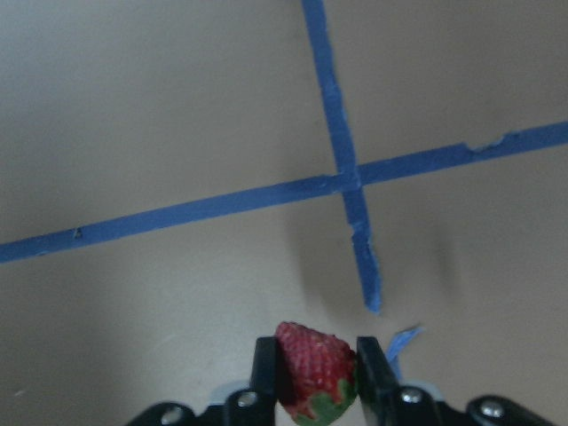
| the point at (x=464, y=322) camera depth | 18.5cm |
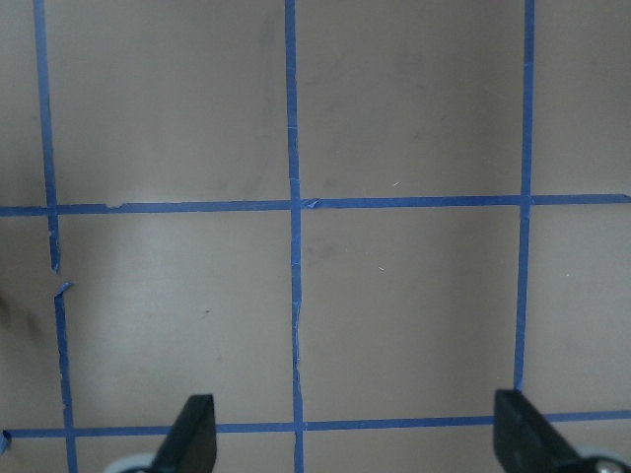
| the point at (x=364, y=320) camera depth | 47.9cm |
